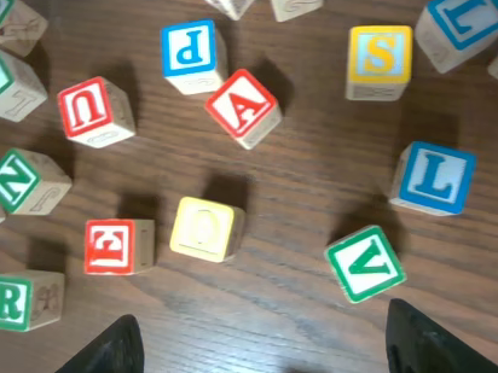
Moving sideways at a steady speed, the red-lettered cube @ x=120, y=237 would exit the picture quickest by heading which way, right or left?
Answer:
left
In the camera image, which side of the red-lettered cube @ x=120, y=237, left or right, is the one farther from the gripper?
Answer:
left
